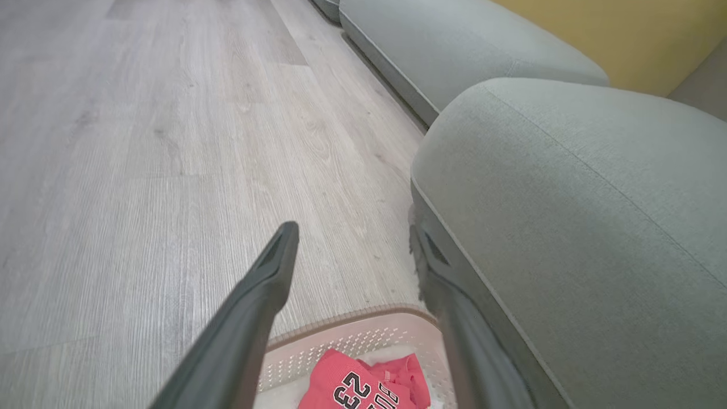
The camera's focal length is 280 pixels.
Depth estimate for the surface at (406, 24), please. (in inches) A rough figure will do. 39 in or so.
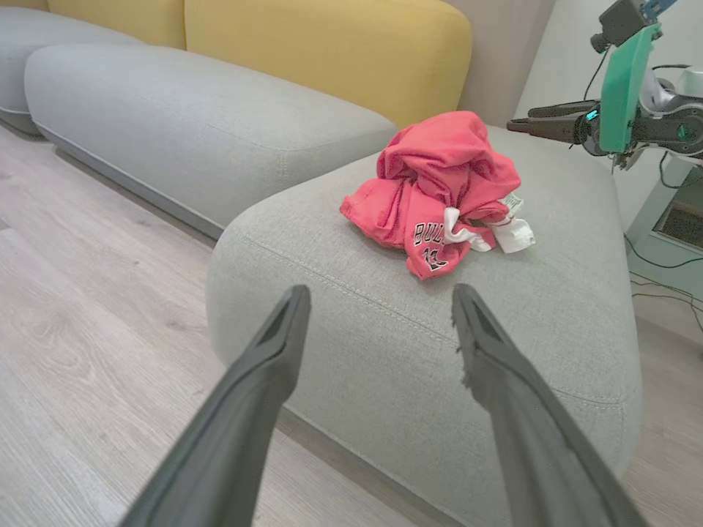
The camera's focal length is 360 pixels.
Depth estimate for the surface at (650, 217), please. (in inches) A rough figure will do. 47 in or so.
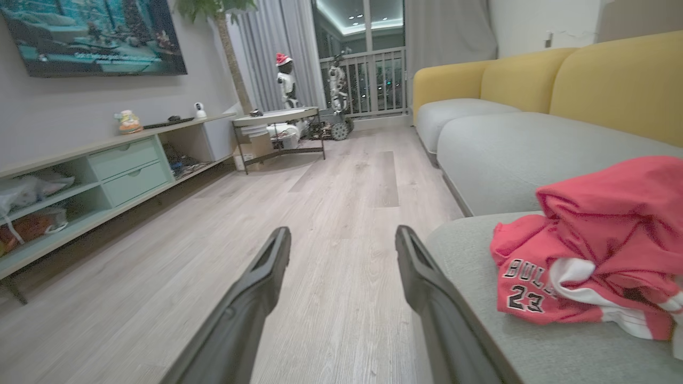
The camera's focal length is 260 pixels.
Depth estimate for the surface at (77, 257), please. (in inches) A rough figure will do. 54 in or so.
